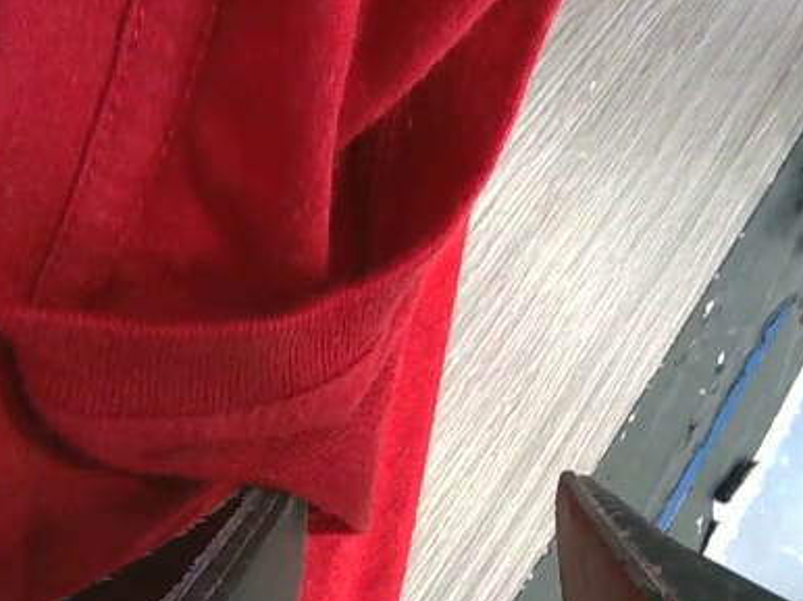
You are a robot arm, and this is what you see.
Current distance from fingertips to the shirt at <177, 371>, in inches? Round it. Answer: That's about 2 in.
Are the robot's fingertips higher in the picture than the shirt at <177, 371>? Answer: No.
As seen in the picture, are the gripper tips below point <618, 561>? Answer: No.
